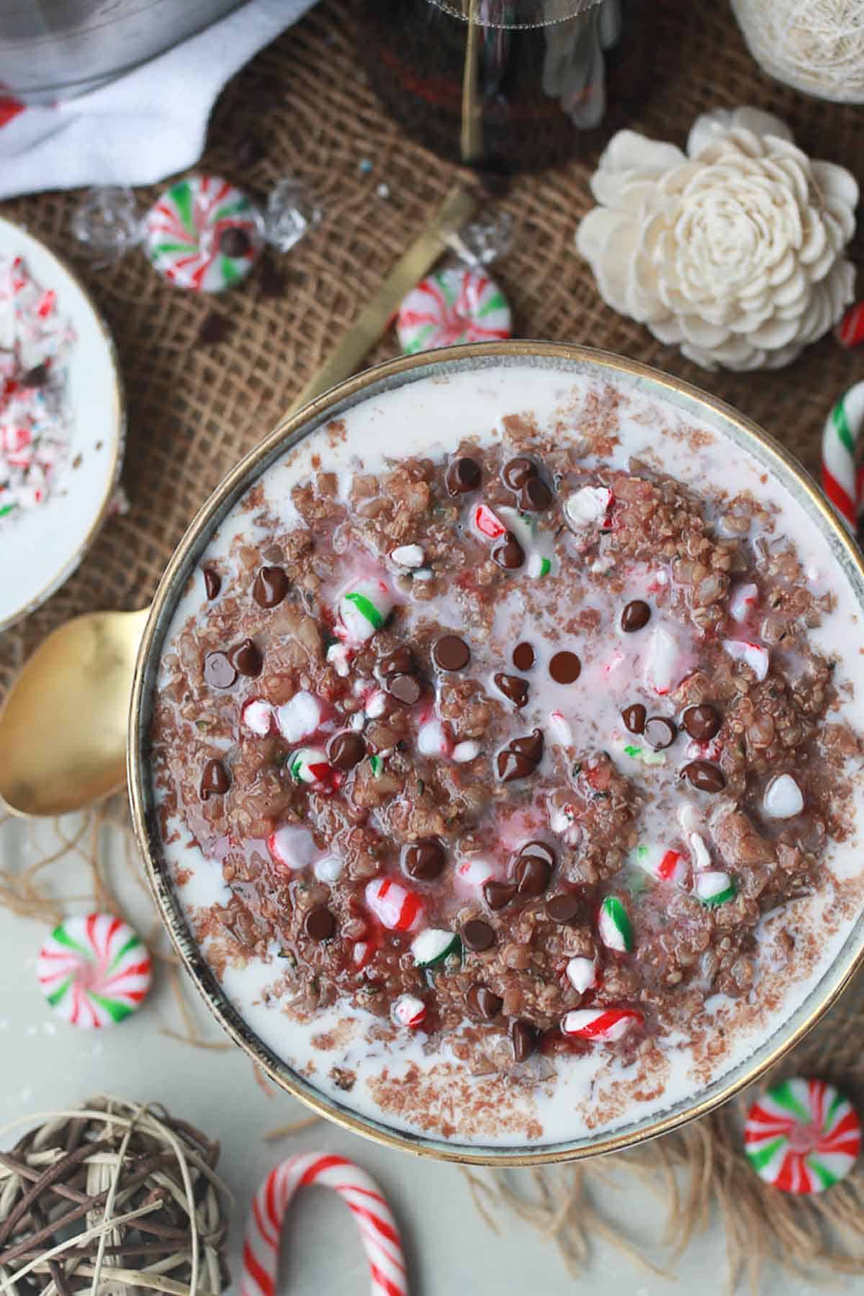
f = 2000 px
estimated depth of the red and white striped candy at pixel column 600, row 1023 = 37cm
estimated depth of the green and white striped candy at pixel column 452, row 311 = 43cm
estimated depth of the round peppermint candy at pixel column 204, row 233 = 44cm
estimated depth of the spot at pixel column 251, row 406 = 44cm
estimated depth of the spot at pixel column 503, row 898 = 37cm
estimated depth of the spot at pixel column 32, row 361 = 44cm
